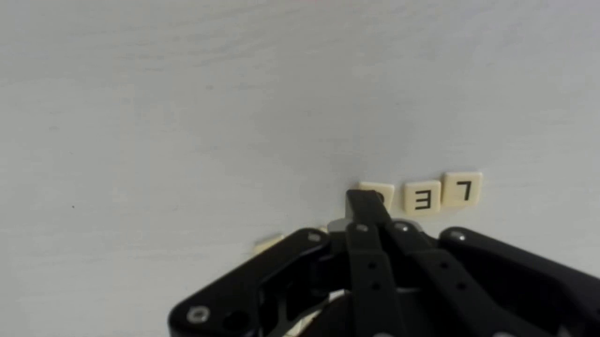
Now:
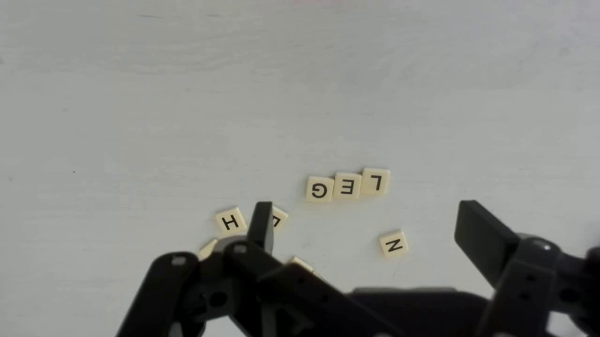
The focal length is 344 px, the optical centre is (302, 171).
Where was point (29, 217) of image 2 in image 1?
[26, 267]
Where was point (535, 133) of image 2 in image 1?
out of view
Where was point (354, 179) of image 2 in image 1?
[431, 188]
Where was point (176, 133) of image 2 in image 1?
[197, 147]
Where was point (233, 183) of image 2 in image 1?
[275, 206]
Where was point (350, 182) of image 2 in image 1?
[426, 194]
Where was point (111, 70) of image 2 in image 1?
[106, 72]
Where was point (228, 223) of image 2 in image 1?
hidden
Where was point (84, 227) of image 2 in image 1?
[92, 274]
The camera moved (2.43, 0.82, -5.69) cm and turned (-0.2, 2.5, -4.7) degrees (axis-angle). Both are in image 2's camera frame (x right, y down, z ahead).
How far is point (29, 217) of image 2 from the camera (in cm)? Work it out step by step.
In image 1: (26, 267)
Lens distortion: small
Without the rotation = (26, 267) rotated by (0.2, -2.5, 4.7) degrees = (-7, 245)
Parallax in x = -7 - 29 = -36 px
Pixels from centre = -7 - 302 = -309 px
Depth = (focal length * move right - pixels from centre * move ahead) / parallax = (344 * 2.43 - (-309) * (-5.69)) / (-36) = (835.92 - 1758.21) / (-36) = -922.29 / (-36) = 25.6 cm
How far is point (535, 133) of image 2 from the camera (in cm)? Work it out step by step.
In image 1: out of view, so can't triangulate
Depth by eye ≈ 22.9 cm
